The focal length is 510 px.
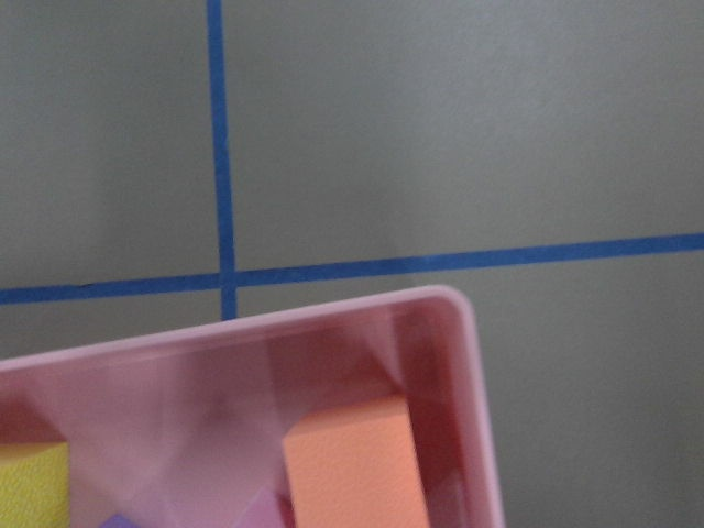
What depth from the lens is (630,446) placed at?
0.290 metres

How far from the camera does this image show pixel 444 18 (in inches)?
12.47

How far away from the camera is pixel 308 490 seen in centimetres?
23.0

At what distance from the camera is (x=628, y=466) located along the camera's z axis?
0.289m

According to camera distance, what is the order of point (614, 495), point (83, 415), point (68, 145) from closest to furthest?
1. point (614, 495)
2. point (83, 415)
3. point (68, 145)

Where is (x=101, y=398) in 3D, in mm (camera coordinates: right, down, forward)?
(-154, 84, 312)

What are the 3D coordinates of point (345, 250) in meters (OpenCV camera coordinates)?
(-0.004, -0.007, 0.313)

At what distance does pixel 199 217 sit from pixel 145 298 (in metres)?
0.062

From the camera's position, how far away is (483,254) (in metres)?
0.304

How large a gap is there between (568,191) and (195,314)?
24.0 centimetres

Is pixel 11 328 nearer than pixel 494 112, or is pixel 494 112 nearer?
pixel 494 112

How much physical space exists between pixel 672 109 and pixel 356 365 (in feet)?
0.792

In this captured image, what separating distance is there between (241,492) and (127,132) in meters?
0.238

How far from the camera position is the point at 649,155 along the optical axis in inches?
11.80

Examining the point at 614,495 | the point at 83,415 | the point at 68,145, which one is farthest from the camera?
the point at 68,145

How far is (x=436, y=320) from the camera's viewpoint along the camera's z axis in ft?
0.981

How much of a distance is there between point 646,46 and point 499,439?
250 millimetres

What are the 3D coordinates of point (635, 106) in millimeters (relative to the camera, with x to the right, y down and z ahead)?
(169, -93, 302)

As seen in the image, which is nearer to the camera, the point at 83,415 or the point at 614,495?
the point at 614,495

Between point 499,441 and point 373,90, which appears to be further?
point 373,90

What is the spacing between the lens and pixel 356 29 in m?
0.322

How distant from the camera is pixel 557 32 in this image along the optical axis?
31.0 centimetres

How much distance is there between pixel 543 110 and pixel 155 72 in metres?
0.249
